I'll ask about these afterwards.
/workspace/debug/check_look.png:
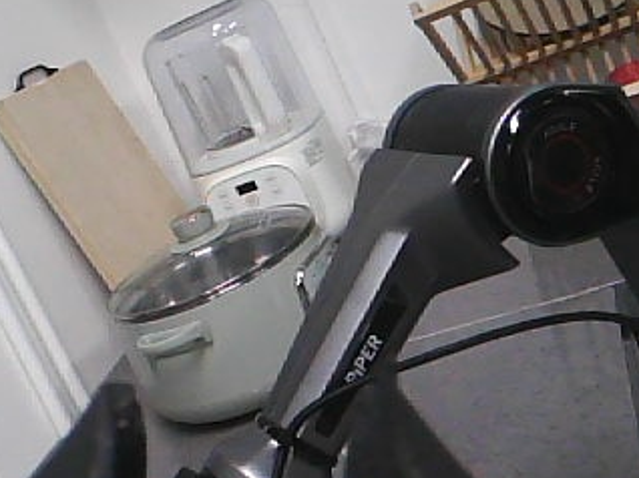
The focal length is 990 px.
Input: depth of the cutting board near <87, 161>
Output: 125.8 cm.
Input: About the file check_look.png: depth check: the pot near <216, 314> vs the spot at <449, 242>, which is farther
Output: The pot near <216, 314>.
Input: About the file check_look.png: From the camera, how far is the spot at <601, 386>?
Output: 77.6 cm.
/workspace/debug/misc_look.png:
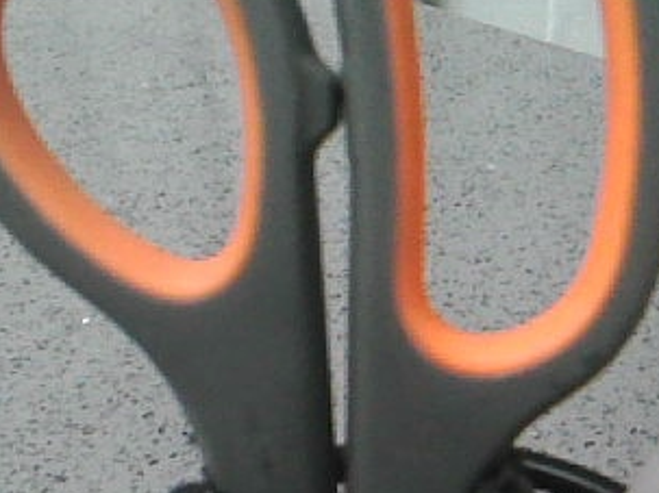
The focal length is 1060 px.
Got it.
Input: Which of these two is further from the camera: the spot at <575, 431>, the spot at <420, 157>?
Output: The spot at <575, 431>.
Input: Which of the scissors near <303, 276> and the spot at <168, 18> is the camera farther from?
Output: The spot at <168, 18>.
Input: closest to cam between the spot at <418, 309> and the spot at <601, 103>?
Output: The spot at <418, 309>.
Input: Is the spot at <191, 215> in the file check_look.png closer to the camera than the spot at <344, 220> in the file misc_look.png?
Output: No.
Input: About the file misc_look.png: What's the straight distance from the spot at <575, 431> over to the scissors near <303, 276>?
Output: 21.1 cm.
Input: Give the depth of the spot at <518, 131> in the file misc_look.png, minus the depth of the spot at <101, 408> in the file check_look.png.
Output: 32.1 cm.
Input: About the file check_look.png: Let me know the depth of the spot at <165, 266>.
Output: 99.0 cm.
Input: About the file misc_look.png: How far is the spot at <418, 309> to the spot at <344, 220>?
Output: 29.5 cm.
